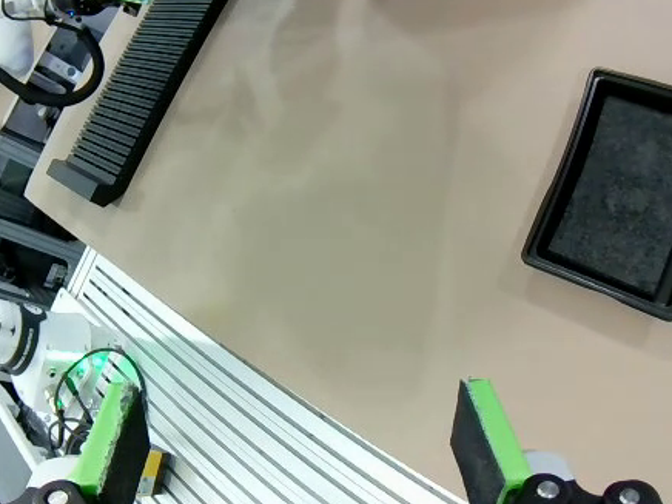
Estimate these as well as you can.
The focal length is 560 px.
Tell me how far it is between pixel (384, 259) and pixel (241, 458). In millimetres, please. Digits only.
=> 380
I wonder if pixel (241, 458) is further away from the camera than pixel (287, 198). Return a boolean.
=> true
What's the length of the vector from pixel (17, 259) to pixel (432, 71)? In millimetres, please. Digits only.
=> 2478
What's the camera's distance to pixel (517, 261)? In millimetres, please. Digits only.
=> 467
Given 2000 millimetres, is pixel (17, 259) nearer the camera than that? Return a boolean.
=> false
Measure how far pixel (287, 198) and pixel (517, 261) are from each other. In millimetres, please. Digits only.
=> 268
Please report the distance between the lens and pixel (384, 259). In millimetres, please. Digits only.
=> 534
What's the camera depth reading for pixel (453, 273)? In millimetres, please. Digits only.
=> 493
